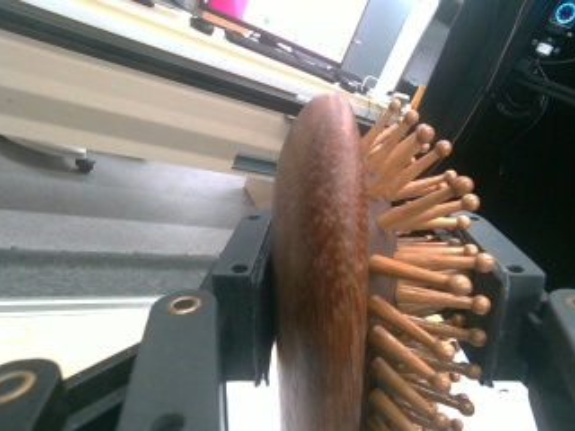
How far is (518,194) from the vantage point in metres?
1.233

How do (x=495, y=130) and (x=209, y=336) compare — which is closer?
(x=209, y=336)

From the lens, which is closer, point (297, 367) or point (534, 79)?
point (297, 367)

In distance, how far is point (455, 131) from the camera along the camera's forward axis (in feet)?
4.068

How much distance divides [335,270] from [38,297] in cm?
126.0

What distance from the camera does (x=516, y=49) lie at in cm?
115.8

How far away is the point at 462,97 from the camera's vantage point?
1233 millimetres

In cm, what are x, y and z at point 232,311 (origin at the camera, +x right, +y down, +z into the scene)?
(-1.1, 2.0, 8.4)

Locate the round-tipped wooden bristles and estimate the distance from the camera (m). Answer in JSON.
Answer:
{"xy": [424, 261], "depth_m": 0.093}

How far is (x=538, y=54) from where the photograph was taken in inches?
46.08

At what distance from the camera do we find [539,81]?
3.763 feet

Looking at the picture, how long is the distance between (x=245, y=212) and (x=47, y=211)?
79.9 centimetres

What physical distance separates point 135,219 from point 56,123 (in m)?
0.485

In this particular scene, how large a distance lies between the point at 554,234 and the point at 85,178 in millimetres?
1749

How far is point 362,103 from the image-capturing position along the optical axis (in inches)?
56.93

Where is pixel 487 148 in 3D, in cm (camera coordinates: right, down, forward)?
(70.0, -23.5, 130.3)

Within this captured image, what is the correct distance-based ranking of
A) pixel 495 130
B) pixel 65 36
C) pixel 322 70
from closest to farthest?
pixel 65 36
pixel 495 130
pixel 322 70

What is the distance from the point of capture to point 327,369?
7.1 cm
